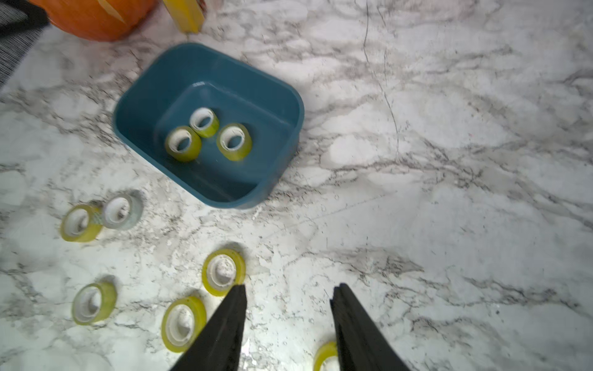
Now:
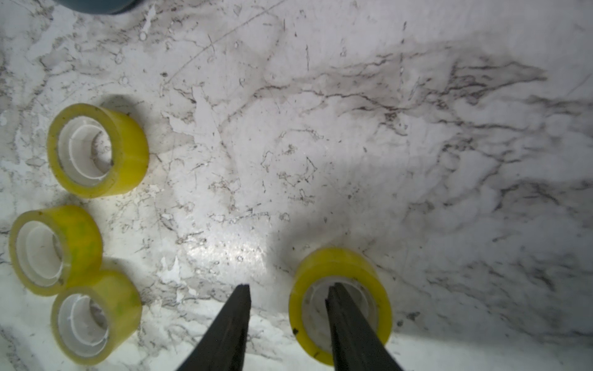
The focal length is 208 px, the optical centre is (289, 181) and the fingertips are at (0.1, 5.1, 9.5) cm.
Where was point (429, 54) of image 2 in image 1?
[377, 251]
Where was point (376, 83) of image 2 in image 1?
[356, 260]
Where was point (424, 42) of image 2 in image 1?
[375, 246]
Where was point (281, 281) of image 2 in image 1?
[306, 361]
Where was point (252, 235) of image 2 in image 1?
[293, 329]
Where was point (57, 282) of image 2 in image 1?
[185, 344]
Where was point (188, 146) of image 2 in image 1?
[266, 274]
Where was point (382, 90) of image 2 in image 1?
[358, 263]
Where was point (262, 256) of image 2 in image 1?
[297, 343]
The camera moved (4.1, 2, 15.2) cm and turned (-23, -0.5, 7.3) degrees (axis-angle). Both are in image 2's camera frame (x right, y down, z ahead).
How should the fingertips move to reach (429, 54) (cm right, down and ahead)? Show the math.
In image 1: (377, 251)
Lens distortion: small, but non-square pixels can throw off triangulation
Depth ~ 10.1 cm
Right of the camera ~ 6.8 cm
Down from the camera ~ -5.8 cm
From the fingertips = (right, down, depth) - fingertips = (6.8, -5.8, 10.1) - (0.1, 5.1, 9.5) = (6.7, -10.9, 0.6) cm
Between the fingers? no
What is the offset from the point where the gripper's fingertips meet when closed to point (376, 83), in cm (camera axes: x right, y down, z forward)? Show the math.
In image 1: (356, 260)
Lens distortion: small, but non-square pixels can throw off triangulation
Depth ~ 10.6 cm
Right of the camera ~ 4.4 cm
Down from the camera ~ -4.7 cm
From the fingertips = (right, down, depth) - fingertips = (4.4, -4.7, 10.6) - (0.1, 5.1, 9.5) = (4.3, -9.8, 1.1) cm
Between the fingers? no
